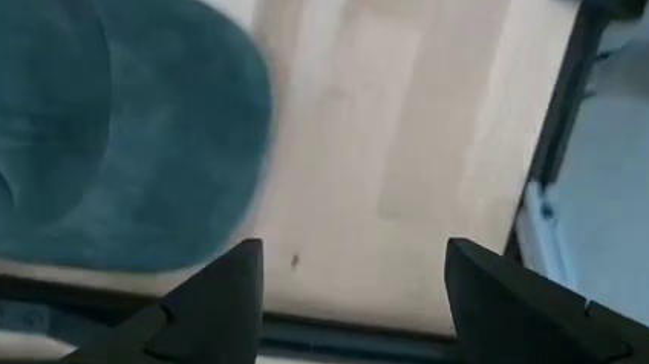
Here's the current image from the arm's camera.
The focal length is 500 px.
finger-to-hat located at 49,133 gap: 6.3 in.
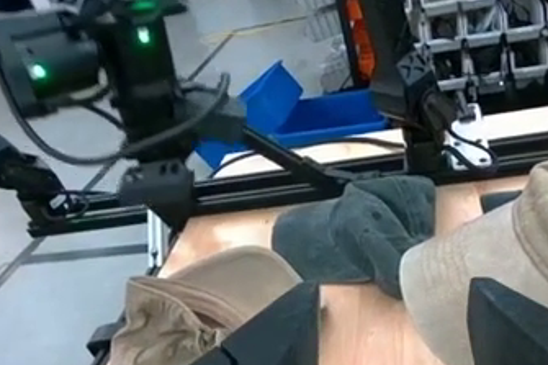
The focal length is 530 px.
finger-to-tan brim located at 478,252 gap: 7.6 in.
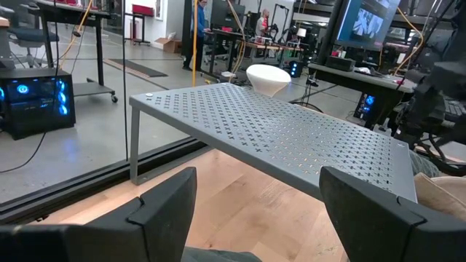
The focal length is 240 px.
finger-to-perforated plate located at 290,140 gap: 6.5 in.
